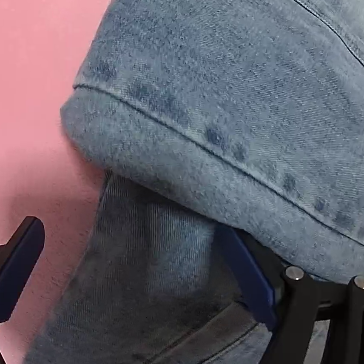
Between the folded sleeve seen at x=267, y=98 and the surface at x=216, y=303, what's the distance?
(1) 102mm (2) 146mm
(1) 102mm

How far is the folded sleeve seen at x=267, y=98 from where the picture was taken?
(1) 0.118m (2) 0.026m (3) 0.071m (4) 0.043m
(1) 0.118m

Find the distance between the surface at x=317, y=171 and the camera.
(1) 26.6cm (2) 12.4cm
(2) 12.4cm

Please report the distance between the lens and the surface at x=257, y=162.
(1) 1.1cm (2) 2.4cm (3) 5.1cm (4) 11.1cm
(4) 11.1cm

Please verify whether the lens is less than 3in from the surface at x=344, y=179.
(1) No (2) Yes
(1) No

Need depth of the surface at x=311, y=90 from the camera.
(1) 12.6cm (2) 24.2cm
(1) 12.6cm

